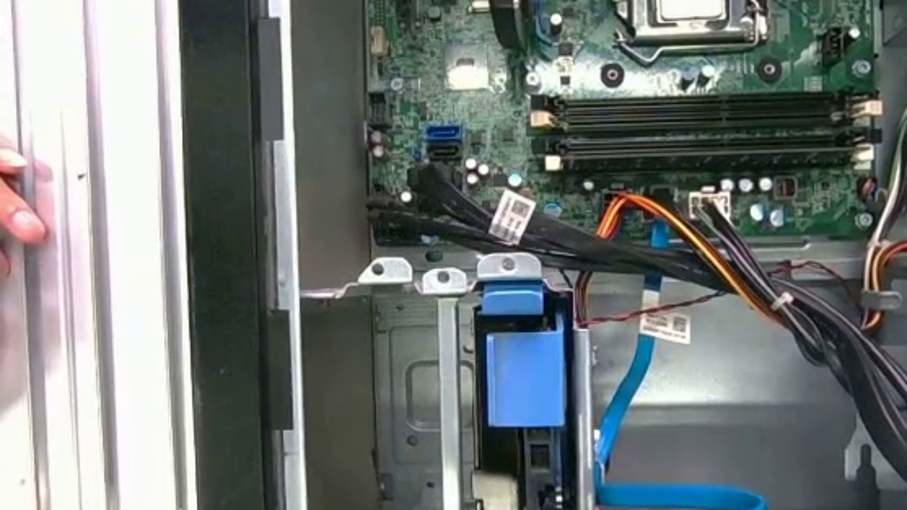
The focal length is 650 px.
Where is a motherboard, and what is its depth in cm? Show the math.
Location: (577, 51)
Opposite edges: (368, 67), (875, 67)
Apparent size = 875 - 368 = 507 px
Actual size: about 24.5 cm
Depth = focal length * actual size / apparent size = 650 * 24.5 / 507 = 31.4 cm
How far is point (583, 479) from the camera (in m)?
0.19
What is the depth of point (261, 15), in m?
0.17
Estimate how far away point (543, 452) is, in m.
0.18
